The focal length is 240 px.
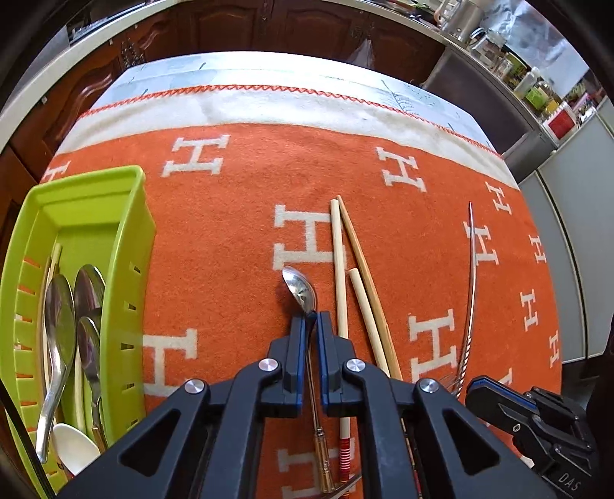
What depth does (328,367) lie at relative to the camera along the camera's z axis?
3.13 inches

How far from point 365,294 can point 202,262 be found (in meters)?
0.10

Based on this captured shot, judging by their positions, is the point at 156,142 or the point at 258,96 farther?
the point at 258,96

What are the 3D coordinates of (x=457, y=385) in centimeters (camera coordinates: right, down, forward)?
(11.2, 9.2, 12.9)

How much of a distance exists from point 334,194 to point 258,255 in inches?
2.77

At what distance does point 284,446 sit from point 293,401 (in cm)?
6.6

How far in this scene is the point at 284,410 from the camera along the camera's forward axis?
0.221 ft

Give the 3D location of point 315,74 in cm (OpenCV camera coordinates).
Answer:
(1.3, -24.5, 23.9)

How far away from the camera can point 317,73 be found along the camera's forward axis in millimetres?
242

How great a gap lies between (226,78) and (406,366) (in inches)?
12.91

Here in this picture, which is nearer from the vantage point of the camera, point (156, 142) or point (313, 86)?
point (156, 142)

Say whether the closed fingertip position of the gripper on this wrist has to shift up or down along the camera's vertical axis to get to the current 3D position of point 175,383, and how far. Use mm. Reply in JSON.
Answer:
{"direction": "down", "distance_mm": 32}

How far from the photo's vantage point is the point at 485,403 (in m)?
0.08

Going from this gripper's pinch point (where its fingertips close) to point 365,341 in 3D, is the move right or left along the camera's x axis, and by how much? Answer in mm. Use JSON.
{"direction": "right", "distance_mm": 36}

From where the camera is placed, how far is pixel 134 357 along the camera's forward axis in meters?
0.09

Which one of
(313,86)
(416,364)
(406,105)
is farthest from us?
(406,105)

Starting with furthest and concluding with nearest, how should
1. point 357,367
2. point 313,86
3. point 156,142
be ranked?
point 313,86
point 156,142
point 357,367

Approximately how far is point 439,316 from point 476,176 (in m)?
0.20

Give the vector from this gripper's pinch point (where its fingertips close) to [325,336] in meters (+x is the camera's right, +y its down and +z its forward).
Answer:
(0.009, -0.002, -0.032)

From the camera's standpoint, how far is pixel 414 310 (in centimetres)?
14.4

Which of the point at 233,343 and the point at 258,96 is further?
the point at 258,96

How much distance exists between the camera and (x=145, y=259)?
0.11 meters

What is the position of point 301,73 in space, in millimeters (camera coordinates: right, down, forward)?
(-6, -242, 234)

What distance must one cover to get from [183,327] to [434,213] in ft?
0.68

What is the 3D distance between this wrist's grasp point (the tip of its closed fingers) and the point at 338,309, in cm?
2.0

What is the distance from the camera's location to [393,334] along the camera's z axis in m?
0.14

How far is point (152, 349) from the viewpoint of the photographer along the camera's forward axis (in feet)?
0.34
